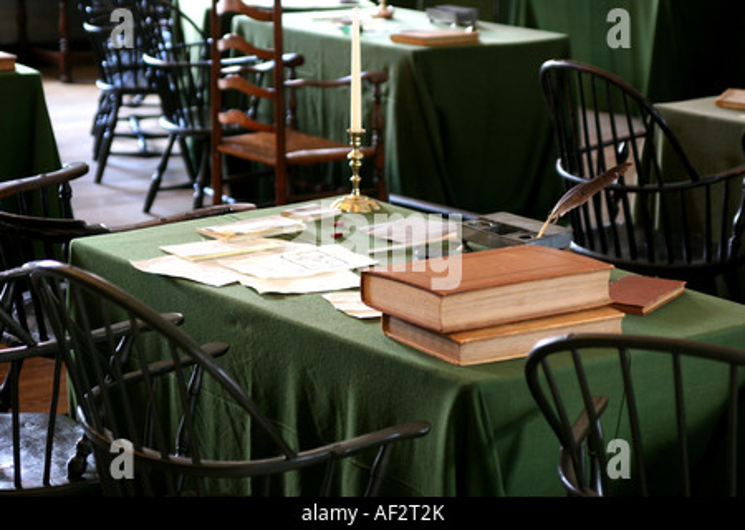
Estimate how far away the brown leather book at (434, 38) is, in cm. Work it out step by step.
Edges: (390, 39), (478, 37)
Actual size ≈ 35.1 cm
Apparent size = √((478 − 390)² + (39 − 37)²) = 88 px
Focal length ≈ 1290 px
Distance = focal length × actual size ÷ apparent size = 1290 × 35.1 ÷ 88 = 514.5 cm
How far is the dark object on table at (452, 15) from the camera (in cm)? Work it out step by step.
Edges: (426, 13), (478, 18)
Actual size ≈ 22.7 cm
Apparent size = √((478 − 426)² + (18 − 13)²) = 52 px
Distance = focal length × actual size ÷ apparent size = 1290 × 22.7 ÷ 52 = 563.1 cm
